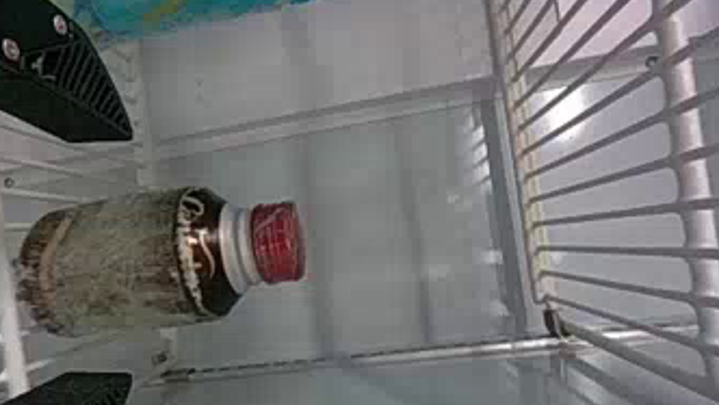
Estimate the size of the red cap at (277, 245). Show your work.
Physical size ≈ 3.6 cm
Endpoints: (273, 203), (282, 281)
Size in the image = sqrt((282 - 273)^2 + (281 - 203)^2) = 79 px
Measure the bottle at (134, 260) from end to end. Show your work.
Physical size ≈ 13.2 cm
Endpoints: (18, 272), (302, 245)
Size in the image = sqrt((302 - 18)^2 + (272 - 245)^2) = 285 px
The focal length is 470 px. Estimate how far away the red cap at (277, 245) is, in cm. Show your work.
Depth = focal length * physical size / size in the image = 470 * 3.6 / 79 = 21.4 cm
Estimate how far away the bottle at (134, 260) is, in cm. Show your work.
Depth = focal length * physical size / size in the image = 470 * 13.2 / 285 = 21.8 cm
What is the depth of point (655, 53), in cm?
33.1
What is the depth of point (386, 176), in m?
0.366
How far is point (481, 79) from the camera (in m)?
0.339
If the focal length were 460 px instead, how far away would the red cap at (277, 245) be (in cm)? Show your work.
Depth = focal length * physical size / size in the image = 460 * 3.6 / 79 = 21.0 cm
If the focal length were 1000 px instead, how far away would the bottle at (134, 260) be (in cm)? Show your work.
Depth = focal length * physical size / size in the image = 1000 * 13.2 / 285 = 46.3 cm
